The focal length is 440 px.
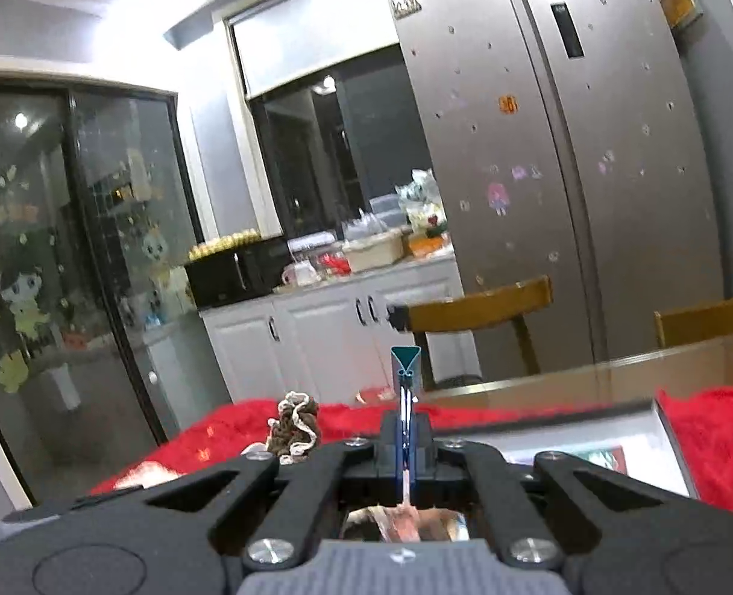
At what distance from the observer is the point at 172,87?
7.770ft

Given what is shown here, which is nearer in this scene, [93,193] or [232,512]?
[232,512]

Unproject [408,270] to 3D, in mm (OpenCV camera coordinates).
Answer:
(176, -114, 1894)

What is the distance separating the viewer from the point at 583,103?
1212 millimetres

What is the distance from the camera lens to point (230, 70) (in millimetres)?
2326

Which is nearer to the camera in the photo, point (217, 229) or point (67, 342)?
point (67, 342)

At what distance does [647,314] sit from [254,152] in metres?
2.154

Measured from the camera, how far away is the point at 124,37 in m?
1.953

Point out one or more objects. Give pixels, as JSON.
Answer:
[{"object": "teal binder clip", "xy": [405, 365]}]

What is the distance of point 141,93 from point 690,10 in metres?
2.617

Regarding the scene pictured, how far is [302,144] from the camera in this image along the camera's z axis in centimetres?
244.8

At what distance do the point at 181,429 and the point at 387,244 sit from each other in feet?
4.648

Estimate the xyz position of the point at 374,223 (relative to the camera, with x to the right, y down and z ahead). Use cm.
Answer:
(3.1, -33.0, 198.2)

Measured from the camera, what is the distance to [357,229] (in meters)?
1.991

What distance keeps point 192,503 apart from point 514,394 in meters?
0.562

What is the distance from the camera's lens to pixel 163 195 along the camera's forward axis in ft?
7.678

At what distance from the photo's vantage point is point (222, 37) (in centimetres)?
227.9

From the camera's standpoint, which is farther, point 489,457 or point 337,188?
point 337,188
